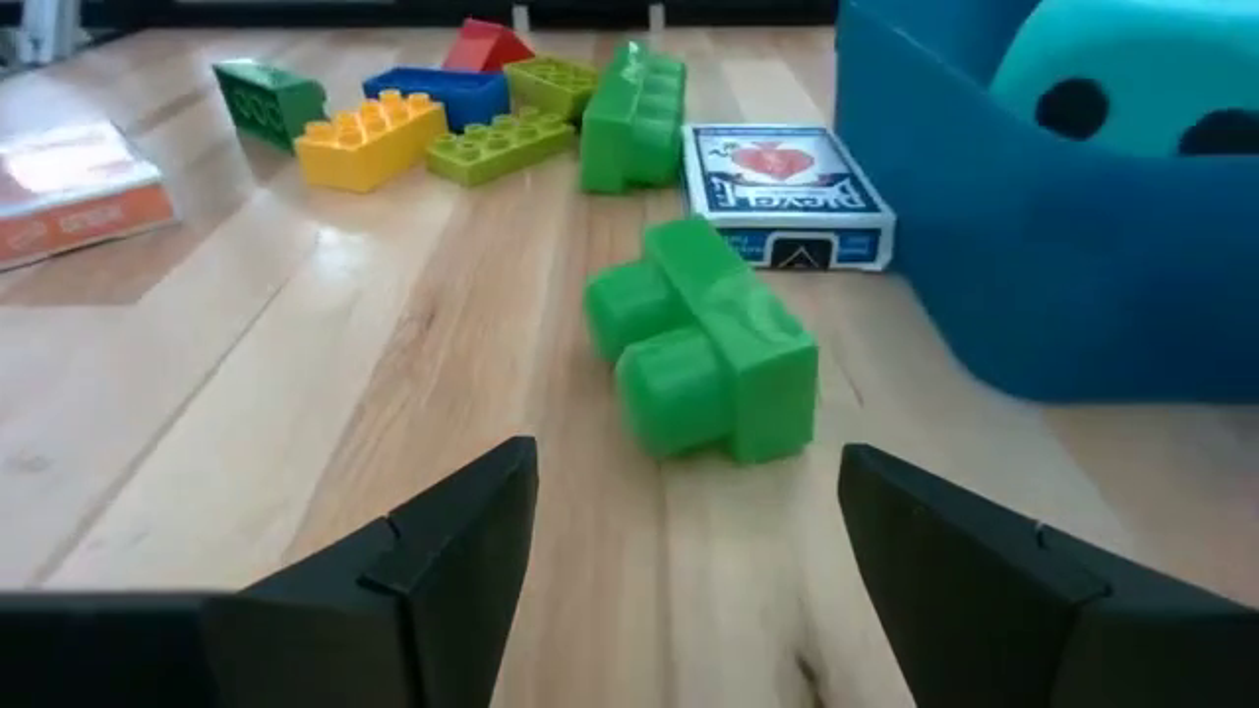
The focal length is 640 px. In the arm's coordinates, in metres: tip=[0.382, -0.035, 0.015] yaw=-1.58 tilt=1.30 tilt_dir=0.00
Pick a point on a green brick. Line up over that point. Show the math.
Green brick: at (705, 343)
Where the gripper would land: (685, 564)
Offset right in the picture ≈ 0.006 m
Offset up in the picture ≈ 0.035 m
Picture right, in the arm's axes = (cos(yaw), sin(yaw)) = (cos(-1.58), sin(-1.58)) = (-0.009, -1.000)
Picture up, in the arm's axes = (-sin(yaw), cos(yaw)) = (1.000, -0.009)
Move = offset right × picture right + offset up × picture up = 0.006 × (-0.009, -1.000) + 0.035 × (1.000, -0.009) = (0.035, -0.006) m
Target = tip + move = (0.382, -0.035) + (0.035, -0.006) = (0.417, -0.041) m
Length of the move = √(0.035² + (-0.006)²) = 0.036 m
Lined up to begin with (within 0.02 m)? 0.036 ≥ 0.02, so no
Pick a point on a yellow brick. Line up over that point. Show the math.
Yellow brick: at (360, 148)
Where the gripper would land: (685, 564)
Offset right in the picture ≈ -0.120 m
Offset up in the picture ≈ 0.177 m
Picture right, in the arm's axes = (cos(yaw), sin(yaw)) = (cos(-1.58), sin(-1.58)) = (-0.009, -1.000)
Picture up, in the arm's axes = (-sin(yaw), cos(yaw)) = (1.000, -0.009)
Move = offset right × picture right + offset up × picture up = -0.120 × (-0.009, -1.000) + 0.177 × (1.000, -0.009) = (0.178, 0.118) m
Target = tip + move = (0.382, -0.035) + (0.178, 0.118) = (0.560, 0.083) m
Length of the move = √(0.178² + 0.118²) = 0.214 m
Lined up to begin with (within 0.02 m)? 0.214 ≥ 0.02, so no
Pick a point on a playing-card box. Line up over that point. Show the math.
Playing-card box: at (779, 187)
Where the gripper would land: (685, 564)
Offset right in the picture ≈ 0.040 m
Offset up in the picture ≈ 0.134 m
Picture right, in the arm's axes = (cos(yaw), sin(yaw)) = (cos(-1.58), sin(-1.58)) = (-0.009, -1.000)
Picture up, in the arm's axes = (-sin(yaw), cos(yaw)) = (1.000, -0.009)
Move = offset right × picture right + offset up × picture up = 0.040 × (-0.009, -1.000) + 0.134 × (1.000, -0.009) = (0.134, -0.041) m
Target = tip + move = (0.382, -0.035) + (0.134, -0.041) = (0.516, -0.076) m
Length of the move = √(0.134² + (-0.041)²) = 0.140 m
Lined up to begin with (within 0.02 m)? 0.140 ≥ 0.02, so no
